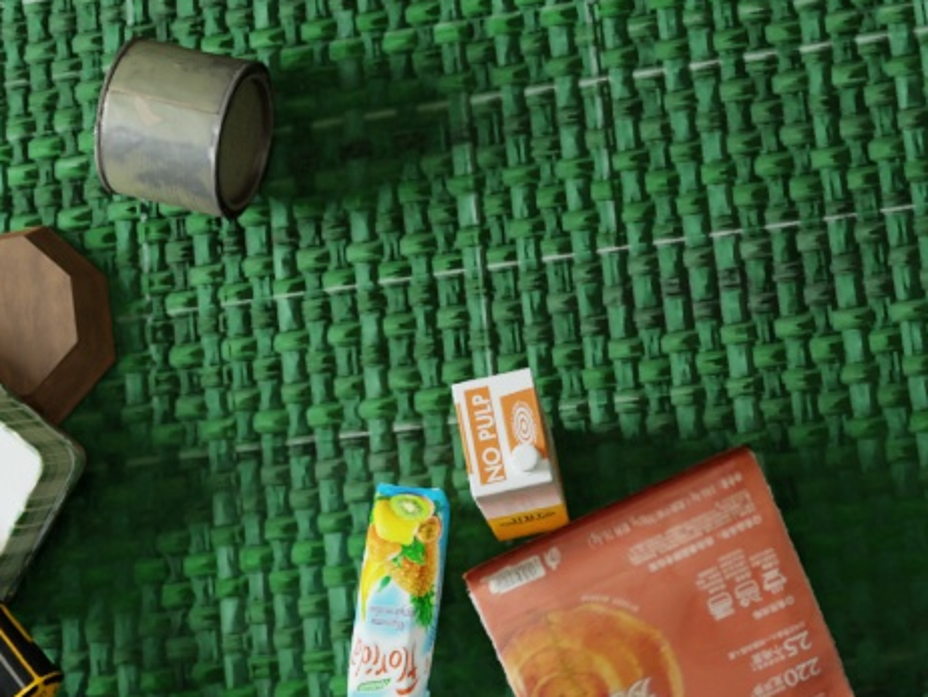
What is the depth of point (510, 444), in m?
0.94
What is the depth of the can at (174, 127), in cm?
104.1
